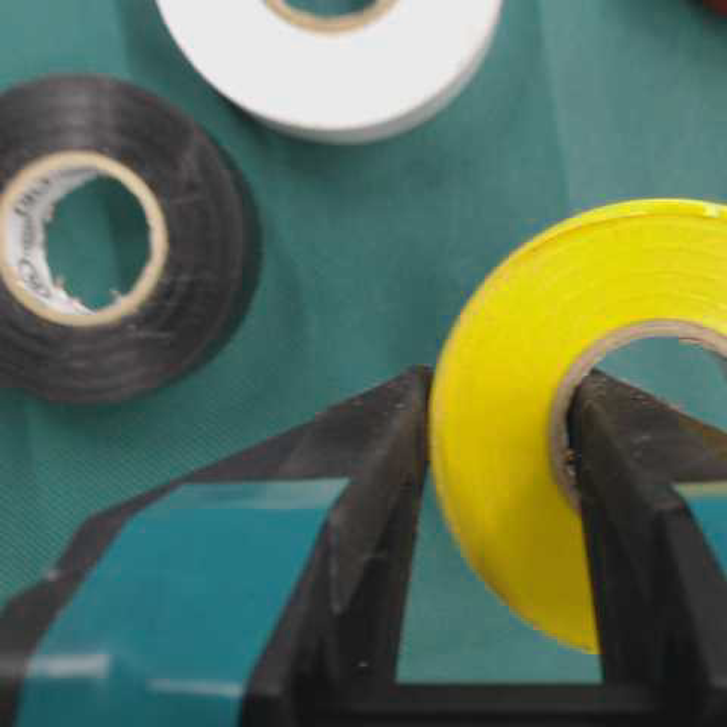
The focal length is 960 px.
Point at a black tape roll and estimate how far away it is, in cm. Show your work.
Pixel: (62, 121)
Edges: (128, 84), (128, 397)
Size in pixels = 397 - 84 = 313 px
True size ≈ 6.7 cm
Distance = focal length * true size / size in pixels = 960 * 6.7 / 313 = 20.5 cm
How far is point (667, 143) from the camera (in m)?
0.226
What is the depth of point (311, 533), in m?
0.084
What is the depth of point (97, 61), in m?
0.221
